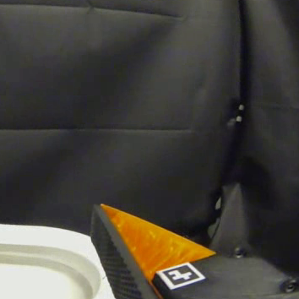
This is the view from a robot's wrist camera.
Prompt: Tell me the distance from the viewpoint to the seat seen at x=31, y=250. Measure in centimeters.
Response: 48.8 cm.

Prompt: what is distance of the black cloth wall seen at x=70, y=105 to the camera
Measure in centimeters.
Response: 72.1 cm.

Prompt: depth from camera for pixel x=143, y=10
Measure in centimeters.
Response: 74.0 cm.

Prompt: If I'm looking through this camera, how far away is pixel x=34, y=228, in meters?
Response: 0.511 m.

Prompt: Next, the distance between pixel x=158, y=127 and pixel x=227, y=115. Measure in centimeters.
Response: 29.0 cm.

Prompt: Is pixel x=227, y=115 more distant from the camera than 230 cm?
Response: Nope.

